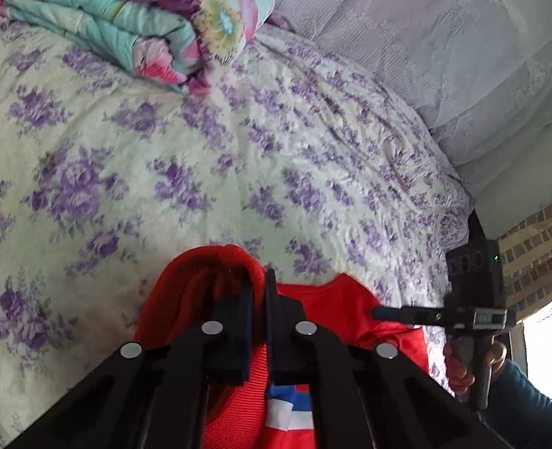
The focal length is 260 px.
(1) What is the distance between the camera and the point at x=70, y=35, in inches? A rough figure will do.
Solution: 6 inches.
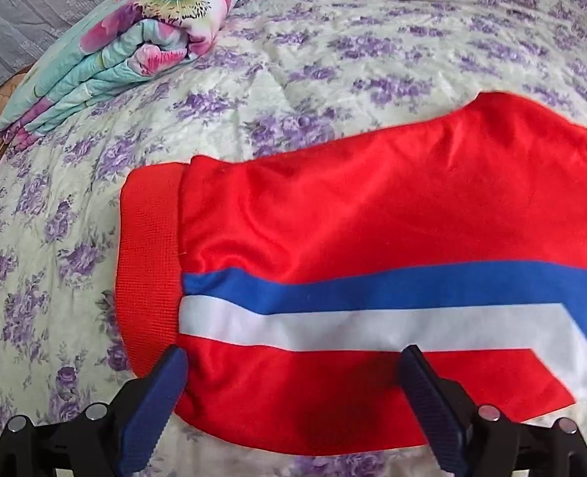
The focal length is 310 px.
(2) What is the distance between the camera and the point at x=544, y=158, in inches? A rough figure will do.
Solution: 6 inches.
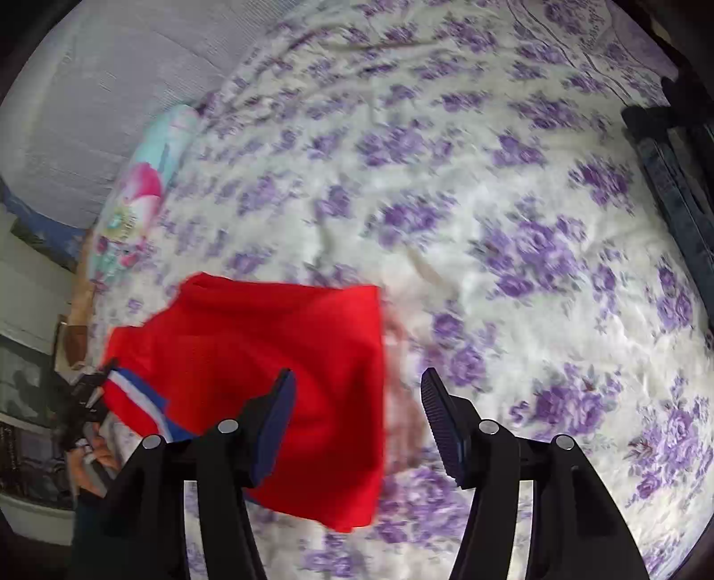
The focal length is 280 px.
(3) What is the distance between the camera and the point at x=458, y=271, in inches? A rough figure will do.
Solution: 6 inches.
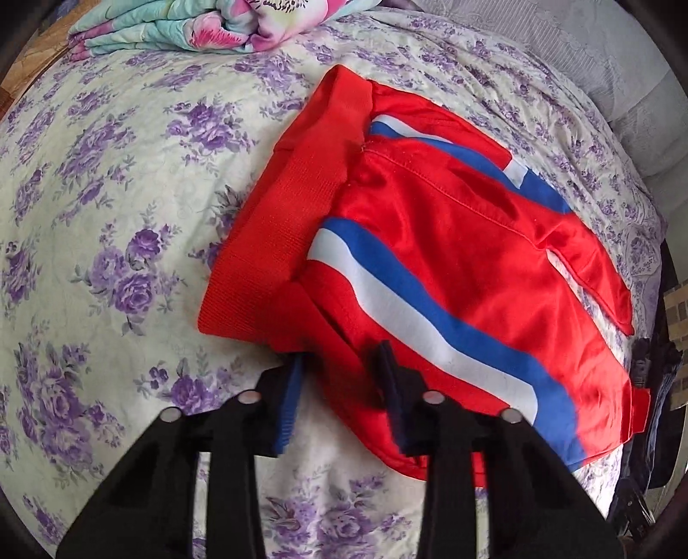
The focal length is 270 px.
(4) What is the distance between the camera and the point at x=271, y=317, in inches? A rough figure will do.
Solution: 4 inches.
